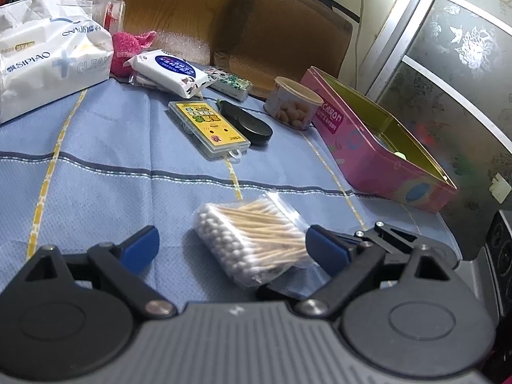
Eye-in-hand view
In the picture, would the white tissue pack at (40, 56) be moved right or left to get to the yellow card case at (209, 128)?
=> right
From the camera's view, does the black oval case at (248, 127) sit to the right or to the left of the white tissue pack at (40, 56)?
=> right
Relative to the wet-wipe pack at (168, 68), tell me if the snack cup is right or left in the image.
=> right
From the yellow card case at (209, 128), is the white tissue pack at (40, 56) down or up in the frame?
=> up
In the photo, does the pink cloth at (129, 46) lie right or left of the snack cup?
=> left
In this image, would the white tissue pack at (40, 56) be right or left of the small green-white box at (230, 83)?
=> left
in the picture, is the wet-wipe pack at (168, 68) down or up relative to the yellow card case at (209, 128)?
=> up
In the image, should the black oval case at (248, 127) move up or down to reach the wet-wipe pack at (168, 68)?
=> up
